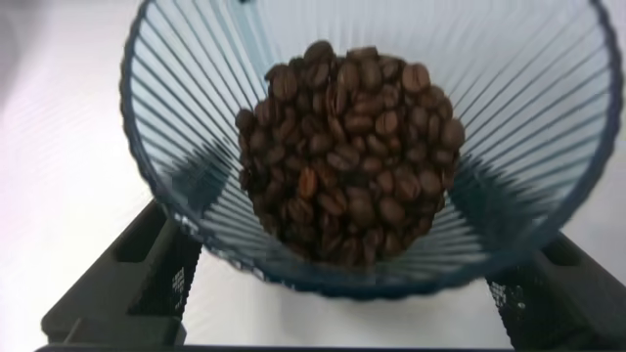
The actual distance between the coffee beans at (348,147) and the point at (609,239) is close to 14.4 centimetres.
The coffee beans at (348,147) sits 9.9 centimetres from the camera.
Depth-wise, of the point at (79,211) and the point at (429,337), the nearer is the point at (429,337).
In camera coordinates, the point at (609,239) has a depth of 14.9 centimetres.
The distance between the lens and the point at (88,285) is 7.0 centimetres.
The estimated depth of the point at (283,186) from the camera is 10.3 centimetres.
As the crow flies, the point at (79,211) to the point at (429,337) is 18.4 centimetres.
From the lens, the point at (416,319) is about 14.2 centimetres away.
